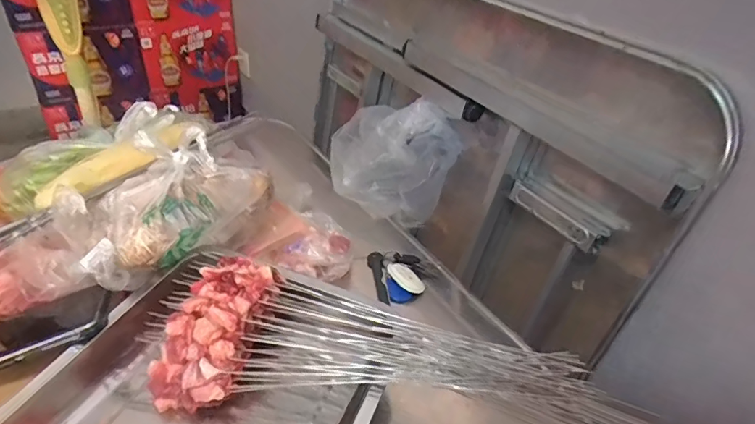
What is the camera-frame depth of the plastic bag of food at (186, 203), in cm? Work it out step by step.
Edge pixels: (82, 266), (252, 166)
Physical size parallel to the image plane ~ 20.5 cm
Size in pixels = sqrt((252 - 82)**2 + (266 - 166)**2) = 197 px
Focal length ~ 460 px
Depth = focal length * physical size / size in pixels = 460 * 20.5 / 197 = 47.9 cm
